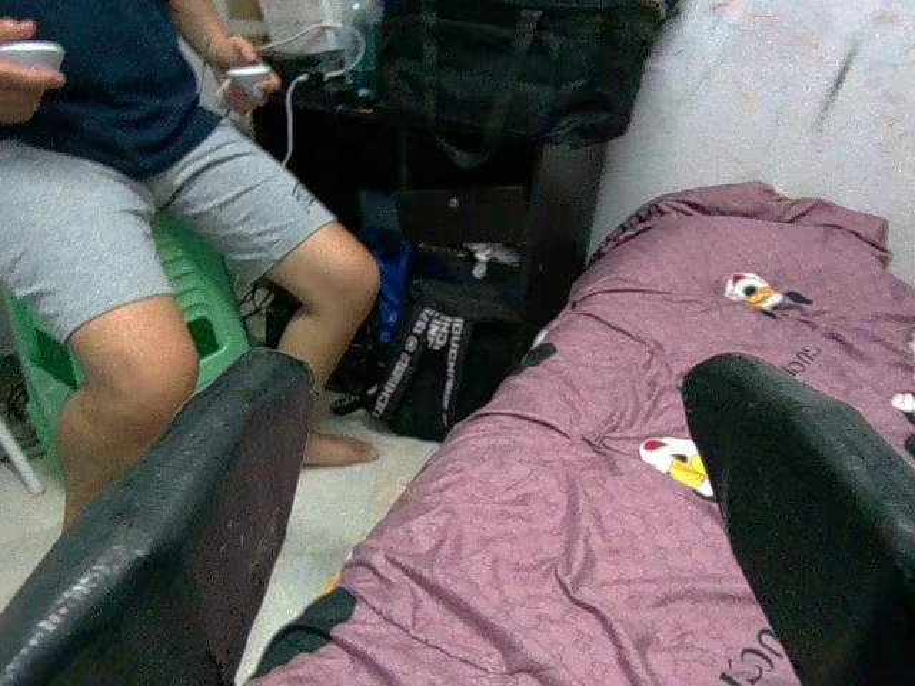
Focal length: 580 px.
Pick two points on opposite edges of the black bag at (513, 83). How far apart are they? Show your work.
Physical span ~ 44.6 cm
Edges: (382, 83), (638, 83)
Span in the image = 638 - 382 = 256 px
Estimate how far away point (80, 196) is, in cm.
70.6
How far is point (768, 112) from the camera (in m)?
1.121
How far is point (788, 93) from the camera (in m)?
1.093
